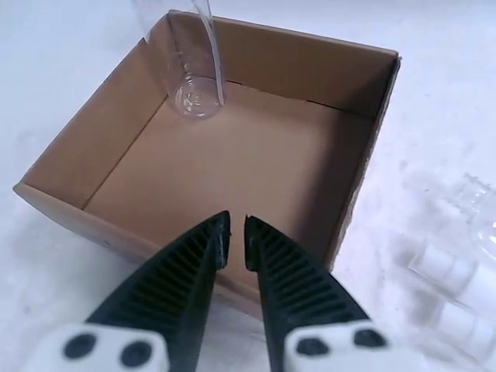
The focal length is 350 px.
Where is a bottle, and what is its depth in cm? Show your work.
Location: (469, 282)
Endpoints: (449, 295), (467, 259)
Apparent span = sqrt((467 - 449)^2 + (295 - 259)^2) = 40 px
Real span: about 2.2 cm
Distance = focal length * real span / apparent span = 350 * 2.2 / 40 = 19.3 cm
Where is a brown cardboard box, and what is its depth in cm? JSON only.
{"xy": [132, 174], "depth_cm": 24.6}
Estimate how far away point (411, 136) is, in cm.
24.5
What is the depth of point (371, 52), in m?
0.21
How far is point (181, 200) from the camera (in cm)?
23.2
